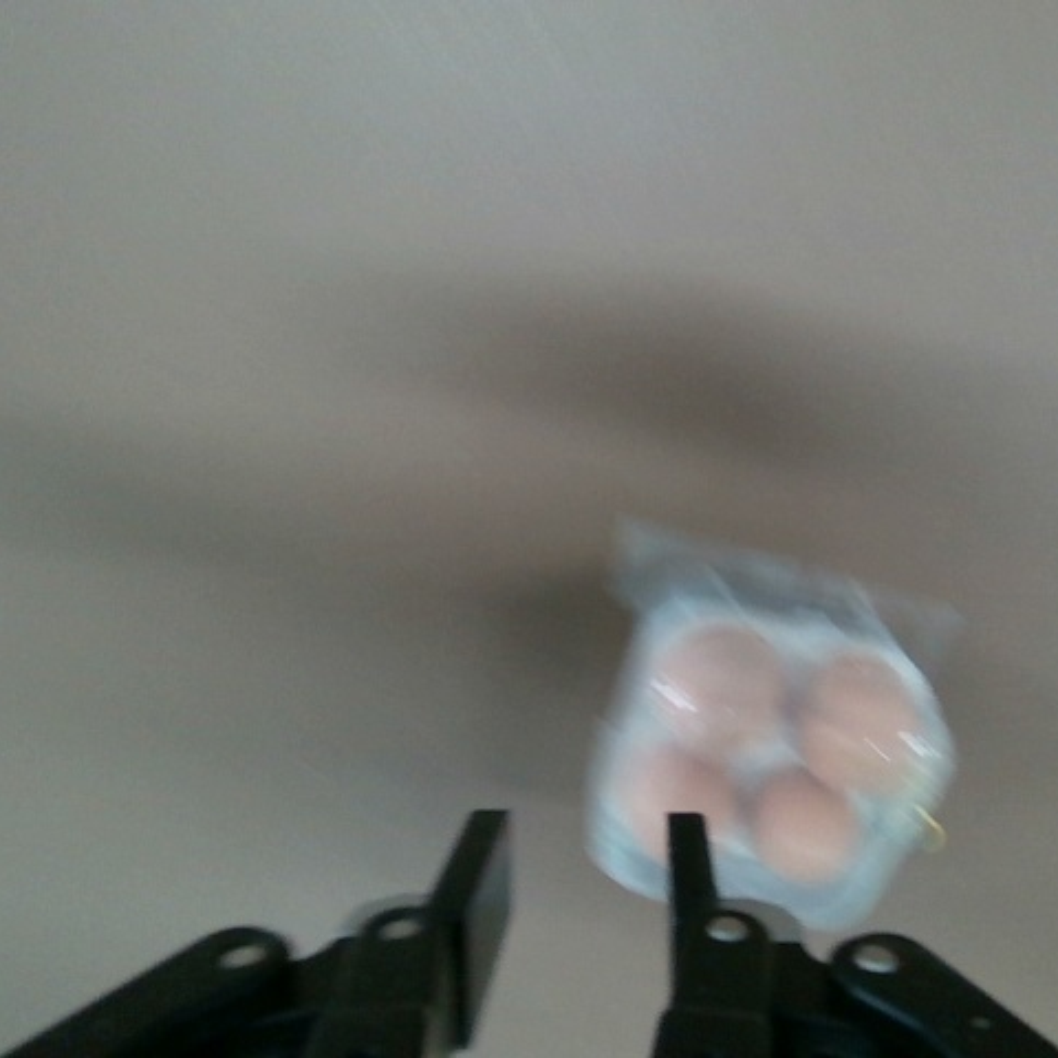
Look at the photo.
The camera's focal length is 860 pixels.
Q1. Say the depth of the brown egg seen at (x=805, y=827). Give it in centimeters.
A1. Around 29.1 centimetres.

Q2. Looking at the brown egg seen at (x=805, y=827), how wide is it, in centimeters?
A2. Approximately 3.7 centimetres.

